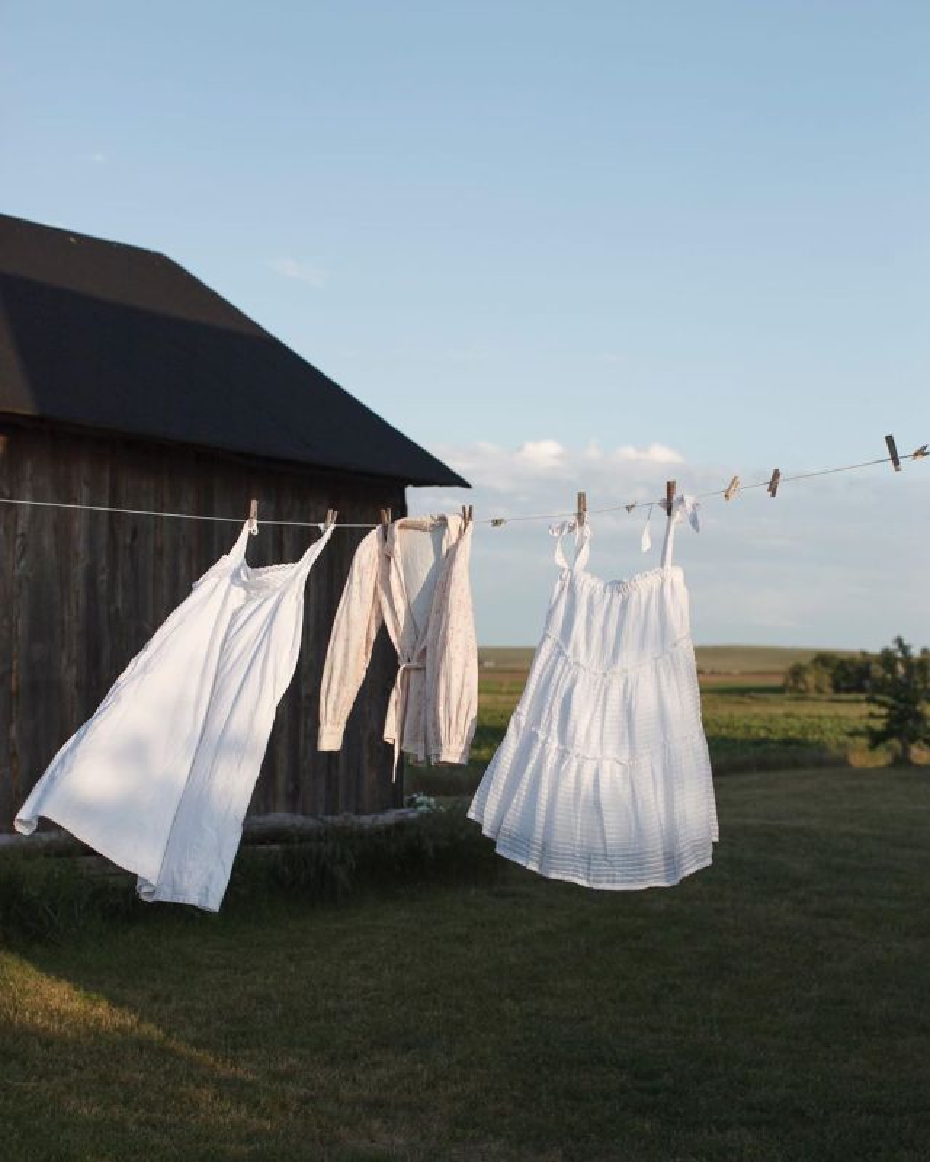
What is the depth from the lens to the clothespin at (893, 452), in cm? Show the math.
Edge pixels: (889, 434), (897, 471)
True size across the view ~ 17.5 cm
Apparent size = sqrt((897 - 889)**2 + (471 - 434)**2) = 38 px
Focal length ~ 1480 px
Distance = focal length * true size / apparent size = 1480 * 17.5 / 38 = 681.6 cm
